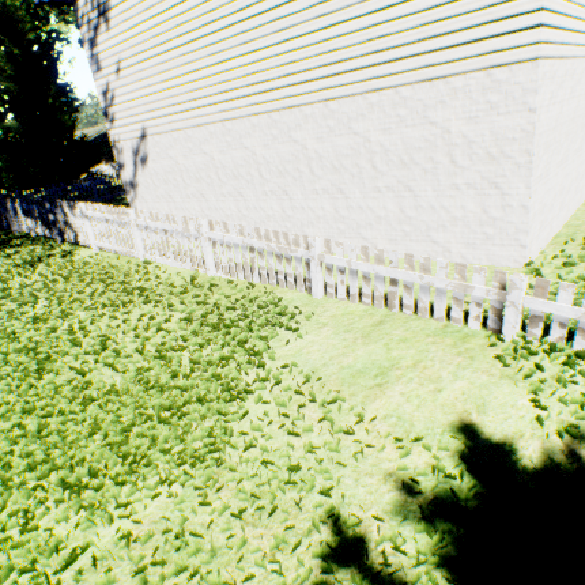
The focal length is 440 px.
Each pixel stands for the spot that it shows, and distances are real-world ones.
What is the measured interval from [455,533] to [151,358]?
3681 millimetres

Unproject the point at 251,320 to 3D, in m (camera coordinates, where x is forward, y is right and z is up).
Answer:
(5.72, -0.55, -0.38)

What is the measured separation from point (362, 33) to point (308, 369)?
510 centimetres

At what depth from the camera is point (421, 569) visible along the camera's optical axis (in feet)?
8.51

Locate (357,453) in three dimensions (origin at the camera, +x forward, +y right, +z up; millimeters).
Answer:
(3488, 520, -1309)

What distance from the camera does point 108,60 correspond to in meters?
10.6

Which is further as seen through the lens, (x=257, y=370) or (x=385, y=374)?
(x=257, y=370)

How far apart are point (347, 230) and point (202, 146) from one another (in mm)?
3974

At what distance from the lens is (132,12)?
9467 millimetres

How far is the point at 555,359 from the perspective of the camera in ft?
13.4

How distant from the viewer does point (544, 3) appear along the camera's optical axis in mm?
5242

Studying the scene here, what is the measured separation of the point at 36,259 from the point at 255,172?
7.19 meters

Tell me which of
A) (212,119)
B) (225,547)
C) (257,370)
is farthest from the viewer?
(212,119)

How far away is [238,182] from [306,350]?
5442mm

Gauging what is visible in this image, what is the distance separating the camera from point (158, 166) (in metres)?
10.9

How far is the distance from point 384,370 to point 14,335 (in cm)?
561

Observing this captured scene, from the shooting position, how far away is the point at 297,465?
11.1 feet

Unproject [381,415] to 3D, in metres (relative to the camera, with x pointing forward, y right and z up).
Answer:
(3.85, 0.79, -1.10)

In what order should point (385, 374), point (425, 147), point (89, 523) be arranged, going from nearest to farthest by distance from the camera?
point (89, 523) < point (385, 374) < point (425, 147)

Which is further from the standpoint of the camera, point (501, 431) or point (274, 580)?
point (501, 431)

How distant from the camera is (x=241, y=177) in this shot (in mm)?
9185

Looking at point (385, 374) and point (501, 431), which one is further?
point (385, 374)

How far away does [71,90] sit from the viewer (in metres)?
20.7
